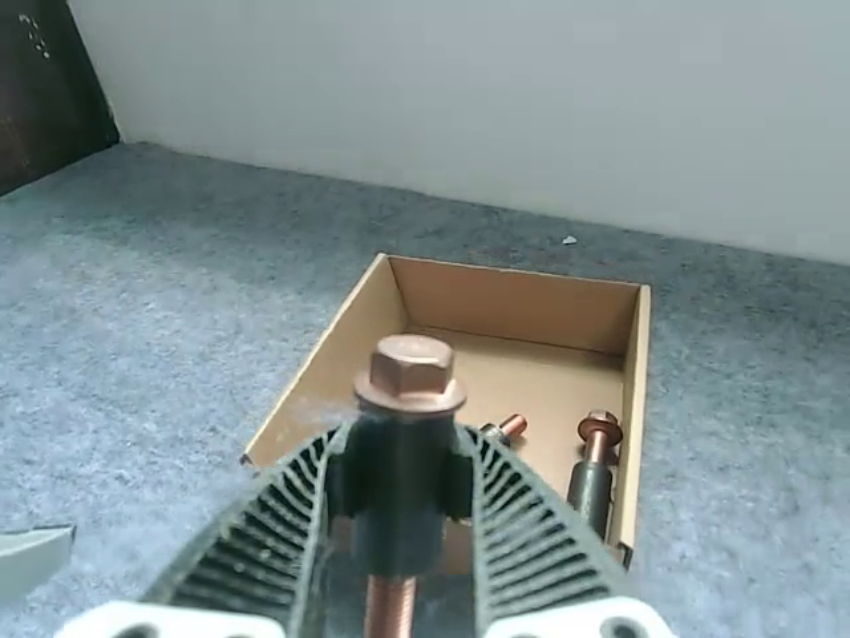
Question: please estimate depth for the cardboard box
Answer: 35 centimeters.

